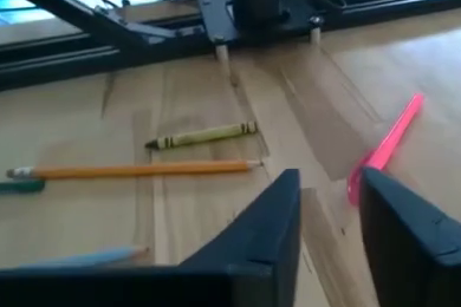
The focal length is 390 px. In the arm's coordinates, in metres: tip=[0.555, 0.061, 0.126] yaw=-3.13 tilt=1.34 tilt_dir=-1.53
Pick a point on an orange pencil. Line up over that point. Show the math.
Orange pencil: at (187, 168)
Going straight down, the gripper lands: below the image
Offset right in the image ≈ -0.095 m
Offset up in the image ≈ 0.130 m
Image right, in the arm's axes = (cos(yaw), sin(yaw)) = (cos(-3.13), sin(-3.13)) = (-1.000, -0.012)
Image up, in the arm's axes = (-sin(yaw), cos(yaw)) = (0.012, -1.000)
Move = offset right · image right + offset up · image up = -0.095 · (-1.000, -0.012) + 0.130 · (0.012, -1.000) = (0.097, -0.129) m
New position = tip + move = (0.555, 0.061) + (0.097, -0.129) = (0.652, -0.068) m
Length of the move = √(0.097² + (-0.129)²) = 0.161 m
Lined up before moving (within 0.02 m)? 0.161 ≥ 0.02, so no
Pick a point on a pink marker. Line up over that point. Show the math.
Pink marker: at (382, 156)
Going straight down, the gripper lands: below the image
Offset right in the image ≈ 0.047 m
Offset up in the image ≈ 0.133 m
Image right, in the arm's axes = (cos(yaw), sin(yaw)) = (cos(-3.13), sin(-3.13)) = (-1.000, -0.012)
Image up, in the arm's axes = (-sin(yaw), cos(yaw)) = (0.012, -1.000)
Move = offset right · image right + offset up · image up = 0.047 · (-1.000, -0.012) + 0.133 · (0.012, -1.000) = (-0.045, -0.134) m
New position = tip + move = (0.555, 0.061) + (-0.045, -0.134) = (0.510, -0.073) m
Length of the move = √((-0.045)² + (-0.134)²) = 0.141 m
Lined up before moving (within 0.02 m)? 0.141 ≥ 0.02, so no
